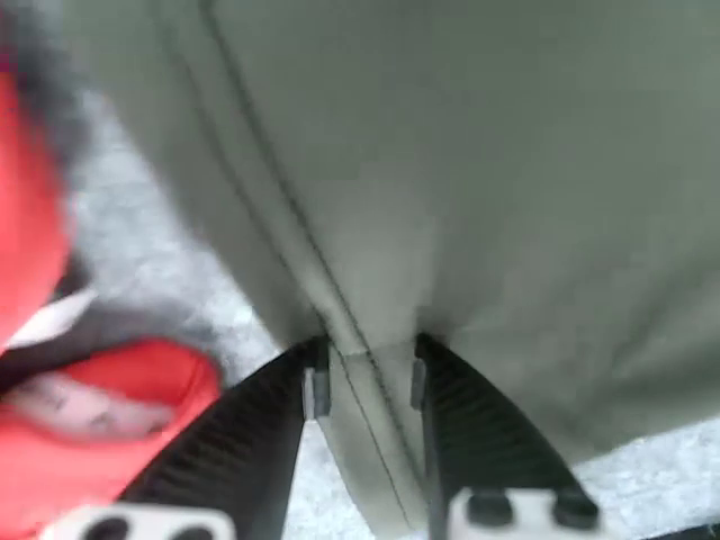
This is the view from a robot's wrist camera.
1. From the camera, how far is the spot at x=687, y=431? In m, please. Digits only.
0.187
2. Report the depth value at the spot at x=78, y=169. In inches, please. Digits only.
3.9
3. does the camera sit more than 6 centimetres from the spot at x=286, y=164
yep
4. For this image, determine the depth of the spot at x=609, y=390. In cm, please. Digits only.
15.4
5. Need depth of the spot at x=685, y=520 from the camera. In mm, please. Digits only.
247
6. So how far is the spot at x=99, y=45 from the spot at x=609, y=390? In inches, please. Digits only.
6.2
